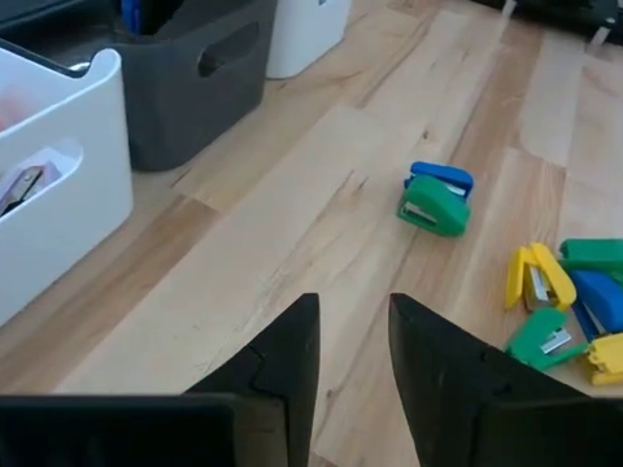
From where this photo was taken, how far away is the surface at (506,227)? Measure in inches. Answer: 9.9 inches.
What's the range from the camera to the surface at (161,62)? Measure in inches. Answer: 7.8 inches.
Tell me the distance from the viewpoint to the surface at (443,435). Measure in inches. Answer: About 2.8 inches from the camera.
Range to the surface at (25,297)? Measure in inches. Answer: 7.2 inches or so.
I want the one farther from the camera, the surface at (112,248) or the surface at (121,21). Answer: The surface at (121,21) sits farther back.
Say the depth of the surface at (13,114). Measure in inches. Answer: Close to 9.6 inches.
